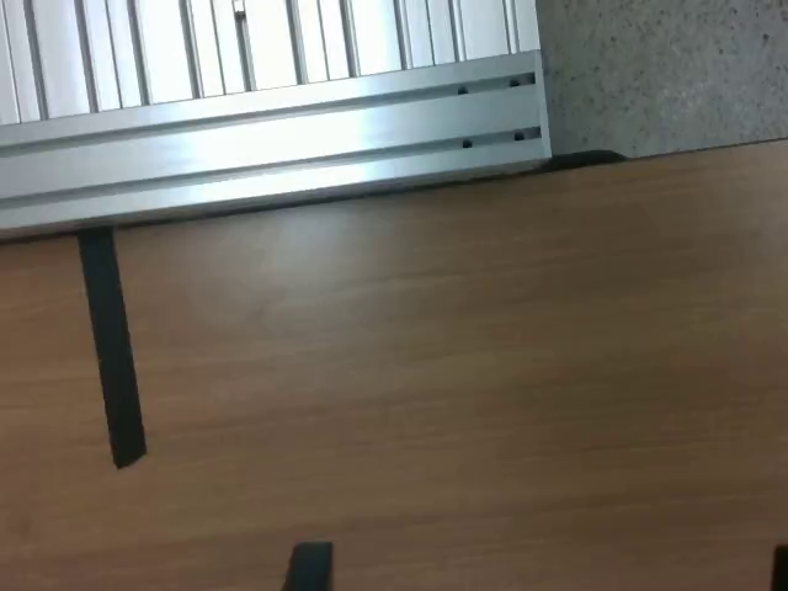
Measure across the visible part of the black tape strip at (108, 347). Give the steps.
Physical size ≈ 2.4 cm
Edges: (96, 350), (131, 344)
Size in the image = √((131 - 96)² + (350 - 344)²) = 36 px
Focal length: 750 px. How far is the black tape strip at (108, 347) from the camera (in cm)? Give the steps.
Distance = focal length × physical size / size in the image = 750 × 2.4 / 36 = 50.0 cm
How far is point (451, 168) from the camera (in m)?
0.463
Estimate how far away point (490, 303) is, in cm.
49.2
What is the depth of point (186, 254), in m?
0.501
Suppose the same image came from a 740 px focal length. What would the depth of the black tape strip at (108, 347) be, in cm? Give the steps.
Distance = focal length × physical size / size in the image = 740 × 2.4 / 36 = 49.3 cm
